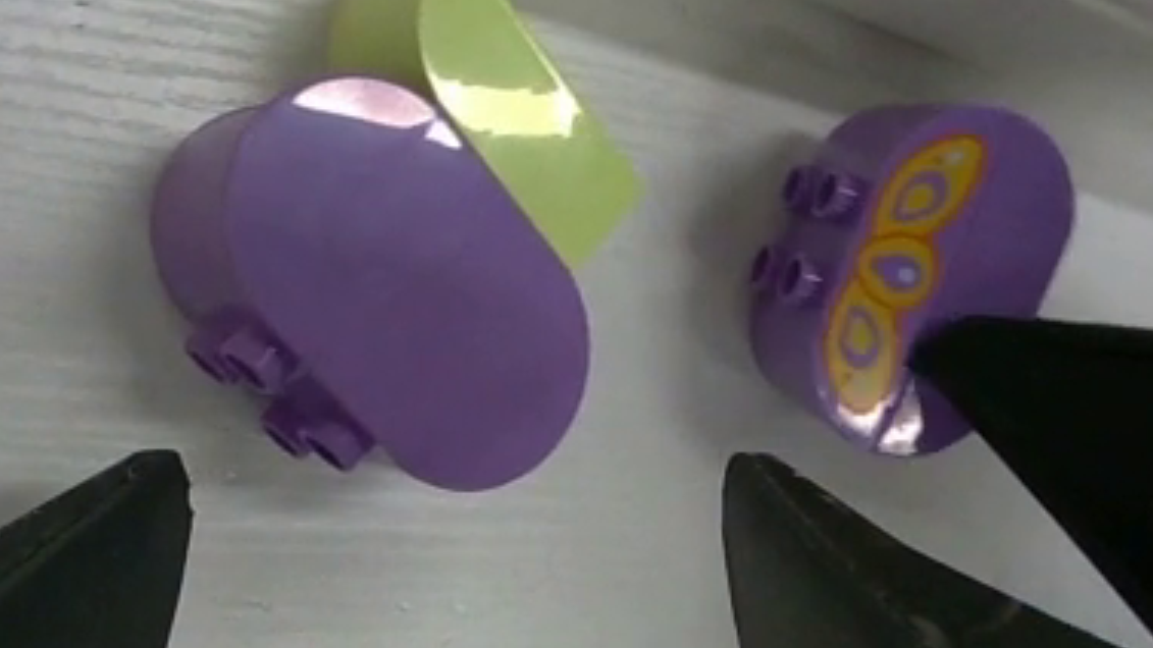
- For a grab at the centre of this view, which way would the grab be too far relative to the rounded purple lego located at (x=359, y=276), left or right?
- right
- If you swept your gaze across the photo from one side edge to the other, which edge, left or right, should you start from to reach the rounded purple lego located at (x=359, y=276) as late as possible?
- right
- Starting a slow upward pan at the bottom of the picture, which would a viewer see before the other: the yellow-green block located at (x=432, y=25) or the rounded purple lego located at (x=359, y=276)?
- the rounded purple lego
